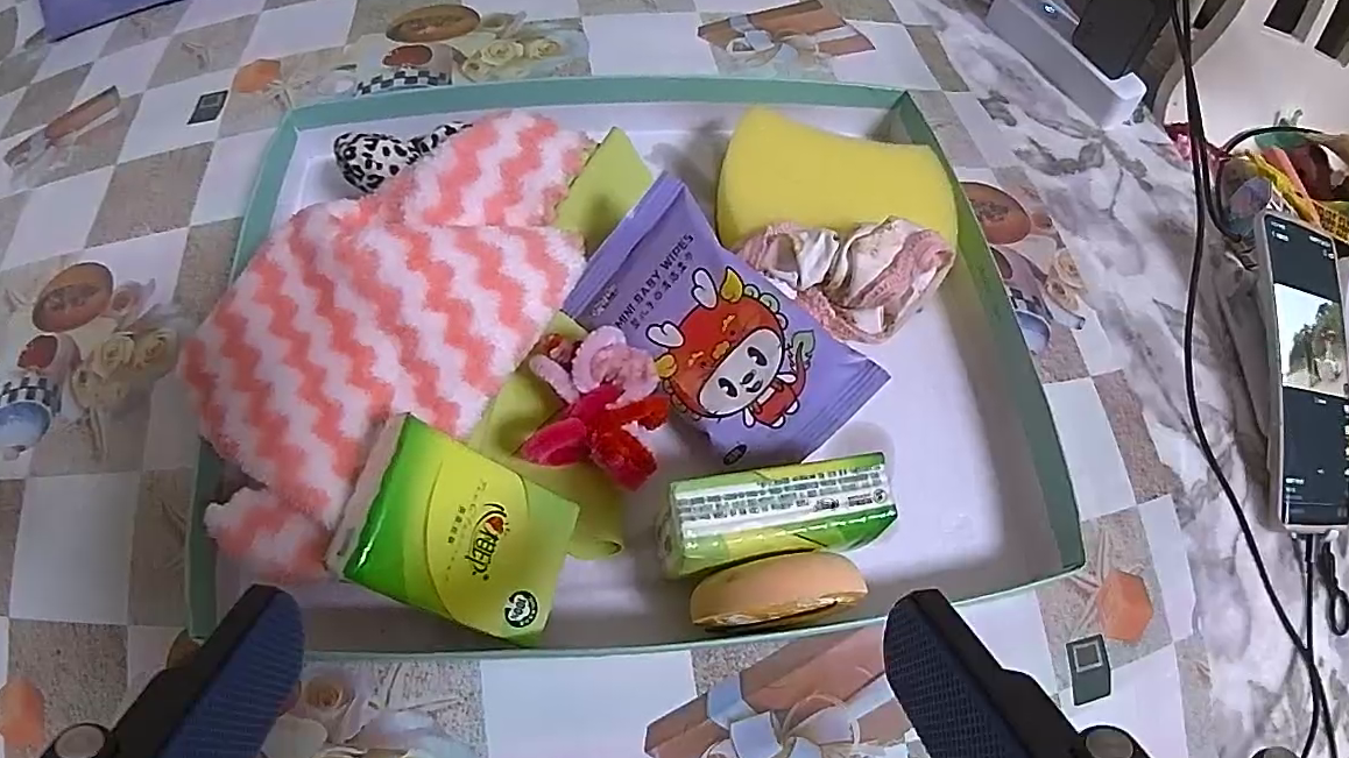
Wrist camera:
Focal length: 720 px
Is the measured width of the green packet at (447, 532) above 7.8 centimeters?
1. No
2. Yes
1
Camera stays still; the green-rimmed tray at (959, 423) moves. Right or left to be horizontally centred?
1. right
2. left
2
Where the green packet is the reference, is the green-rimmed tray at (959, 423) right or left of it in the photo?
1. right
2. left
1
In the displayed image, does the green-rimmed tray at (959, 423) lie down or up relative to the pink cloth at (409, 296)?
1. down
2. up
1
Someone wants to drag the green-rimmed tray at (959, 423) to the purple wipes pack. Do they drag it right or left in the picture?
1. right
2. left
2
